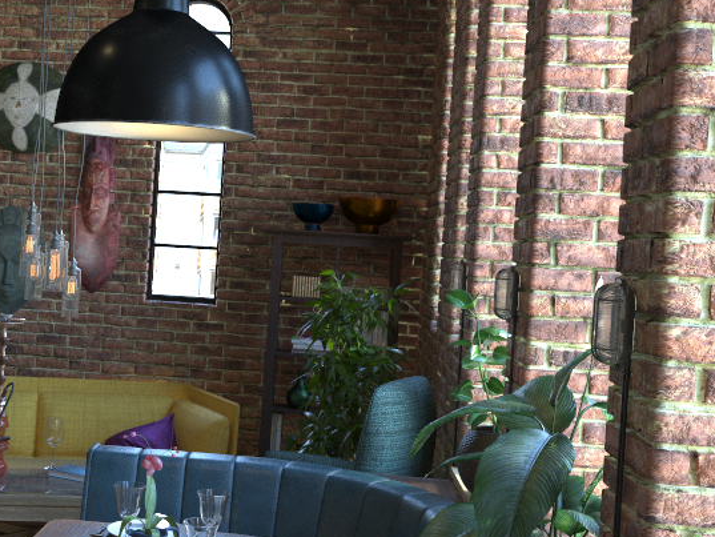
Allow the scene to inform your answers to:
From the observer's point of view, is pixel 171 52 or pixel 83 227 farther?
pixel 83 227

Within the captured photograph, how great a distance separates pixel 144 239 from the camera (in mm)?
6629

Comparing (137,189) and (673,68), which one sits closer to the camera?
(673,68)

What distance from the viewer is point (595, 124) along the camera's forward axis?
3113 mm

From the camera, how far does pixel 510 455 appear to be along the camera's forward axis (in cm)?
234

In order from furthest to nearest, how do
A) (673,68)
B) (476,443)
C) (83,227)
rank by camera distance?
(83,227), (476,443), (673,68)

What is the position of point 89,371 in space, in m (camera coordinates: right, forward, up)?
(-1.53, 6.64, -0.59)

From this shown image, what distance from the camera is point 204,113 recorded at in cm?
277

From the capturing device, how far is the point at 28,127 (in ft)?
21.2

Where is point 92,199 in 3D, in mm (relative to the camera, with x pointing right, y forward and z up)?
(-1483, 6457, 388)

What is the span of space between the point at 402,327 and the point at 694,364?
4759 millimetres

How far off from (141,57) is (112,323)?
13.4 feet

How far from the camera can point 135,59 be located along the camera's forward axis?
2.74m

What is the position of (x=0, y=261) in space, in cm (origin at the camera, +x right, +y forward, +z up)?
(-203, 652, 4)

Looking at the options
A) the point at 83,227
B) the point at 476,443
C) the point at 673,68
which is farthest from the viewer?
the point at 83,227

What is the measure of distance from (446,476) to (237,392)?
2.15 meters

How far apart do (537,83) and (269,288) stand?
366 cm

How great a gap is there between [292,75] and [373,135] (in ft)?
1.87

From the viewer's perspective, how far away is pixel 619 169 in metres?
3.13

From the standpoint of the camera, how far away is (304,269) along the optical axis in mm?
6653

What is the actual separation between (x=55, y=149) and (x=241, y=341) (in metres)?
1.54

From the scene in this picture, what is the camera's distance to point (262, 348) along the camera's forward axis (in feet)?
21.8

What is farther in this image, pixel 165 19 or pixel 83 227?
pixel 83 227
